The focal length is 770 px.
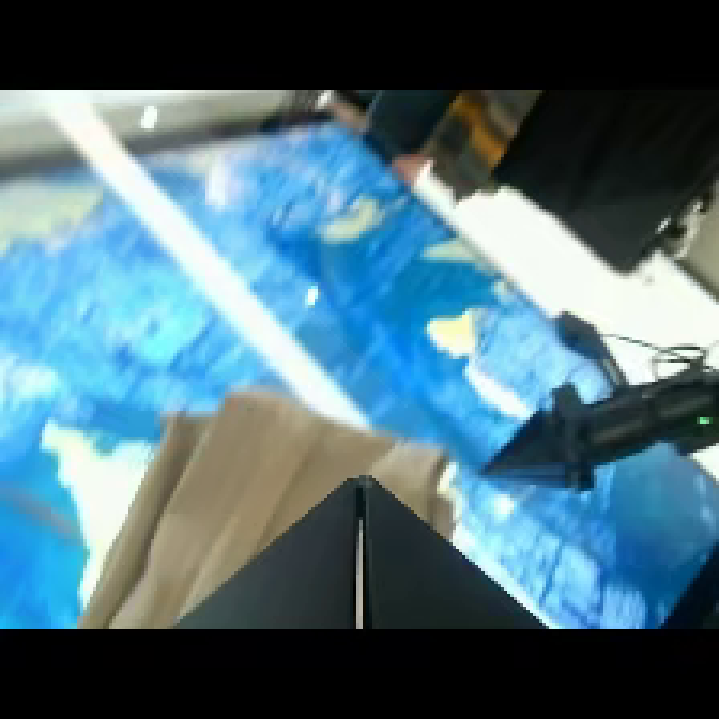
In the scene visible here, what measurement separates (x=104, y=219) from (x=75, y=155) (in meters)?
0.108

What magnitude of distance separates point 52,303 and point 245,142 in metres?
0.410

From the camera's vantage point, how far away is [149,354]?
0.781 meters

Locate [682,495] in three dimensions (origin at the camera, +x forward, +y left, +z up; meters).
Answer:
(0.931, -0.419, -0.149)

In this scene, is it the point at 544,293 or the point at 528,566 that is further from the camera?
the point at 544,293

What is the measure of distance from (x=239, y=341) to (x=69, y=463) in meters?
0.234

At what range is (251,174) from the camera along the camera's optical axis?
3.365 feet

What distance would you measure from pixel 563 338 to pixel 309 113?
0.506 metres

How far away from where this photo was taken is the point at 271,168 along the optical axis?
1.049m

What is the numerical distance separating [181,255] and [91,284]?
0.117 meters

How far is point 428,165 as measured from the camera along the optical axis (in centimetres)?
120.2

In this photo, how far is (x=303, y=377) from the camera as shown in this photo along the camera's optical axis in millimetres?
833

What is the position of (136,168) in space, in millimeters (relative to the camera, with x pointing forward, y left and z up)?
(951, 245, 252)

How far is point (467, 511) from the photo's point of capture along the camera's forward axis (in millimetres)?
796

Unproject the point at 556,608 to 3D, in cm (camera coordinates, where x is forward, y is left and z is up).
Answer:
(76.1, -21.9, -23.3)

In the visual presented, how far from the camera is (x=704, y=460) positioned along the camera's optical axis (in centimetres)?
98.2

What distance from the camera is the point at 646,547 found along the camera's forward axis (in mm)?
856

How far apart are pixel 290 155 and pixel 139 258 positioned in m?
0.326

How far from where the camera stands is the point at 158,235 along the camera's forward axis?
89.4cm

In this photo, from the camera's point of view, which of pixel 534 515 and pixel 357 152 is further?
pixel 357 152
